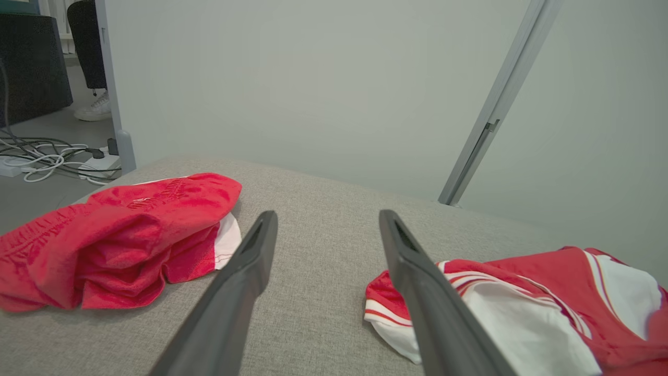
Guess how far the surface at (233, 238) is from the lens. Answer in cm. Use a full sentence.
The surface at (233, 238) is at a depth of 24.4 centimetres.
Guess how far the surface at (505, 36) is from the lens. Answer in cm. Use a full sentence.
The surface at (505, 36) is at a depth of 55.3 centimetres.
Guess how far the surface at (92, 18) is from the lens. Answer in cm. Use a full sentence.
The surface at (92, 18) is at a depth of 112.8 centimetres.
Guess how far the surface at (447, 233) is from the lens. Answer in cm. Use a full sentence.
The surface at (447, 233) is at a depth of 35.2 centimetres.
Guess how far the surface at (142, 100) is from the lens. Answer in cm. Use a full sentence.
The surface at (142, 100) is at a depth of 66.0 centimetres.
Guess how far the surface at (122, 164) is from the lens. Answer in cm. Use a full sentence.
The surface at (122, 164) is at a depth of 75.6 centimetres.
